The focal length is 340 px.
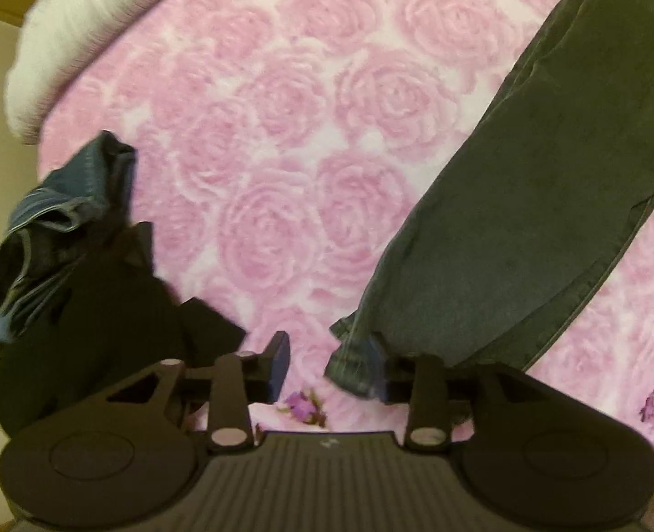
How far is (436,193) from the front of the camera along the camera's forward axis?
0.845 feet

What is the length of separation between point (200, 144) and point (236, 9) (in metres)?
0.22

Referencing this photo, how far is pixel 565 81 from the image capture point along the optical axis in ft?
0.74

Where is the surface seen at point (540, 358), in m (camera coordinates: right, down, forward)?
(0.195, 0.086, 0.253)

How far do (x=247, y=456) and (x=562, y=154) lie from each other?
0.985ft

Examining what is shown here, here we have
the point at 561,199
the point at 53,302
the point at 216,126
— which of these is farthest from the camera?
the point at 216,126

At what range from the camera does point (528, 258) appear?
231 mm

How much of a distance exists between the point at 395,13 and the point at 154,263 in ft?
1.44

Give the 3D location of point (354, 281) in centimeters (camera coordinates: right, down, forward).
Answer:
(2.6, 1.5, 32.2)

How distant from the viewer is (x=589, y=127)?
220 millimetres

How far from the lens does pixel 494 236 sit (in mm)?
240

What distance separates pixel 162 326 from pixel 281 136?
0.25 metres

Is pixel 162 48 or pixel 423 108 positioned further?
pixel 162 48

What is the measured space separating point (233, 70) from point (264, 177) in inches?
6.57

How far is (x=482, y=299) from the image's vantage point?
238 mm

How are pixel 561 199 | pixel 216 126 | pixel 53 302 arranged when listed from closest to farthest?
1. pixel 561 199
2. pixel 53 302
3. pixel 216 126

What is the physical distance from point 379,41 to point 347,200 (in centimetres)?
18.8

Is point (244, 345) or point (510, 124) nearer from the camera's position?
point (510, 124)

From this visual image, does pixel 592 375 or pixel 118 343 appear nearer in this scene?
pixel 592 375

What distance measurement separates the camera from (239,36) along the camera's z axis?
0.37 m

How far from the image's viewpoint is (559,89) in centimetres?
22.9

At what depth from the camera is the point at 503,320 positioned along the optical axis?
0.23 m

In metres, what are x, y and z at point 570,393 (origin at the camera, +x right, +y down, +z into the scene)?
(0.231, 0.123, 0.239)
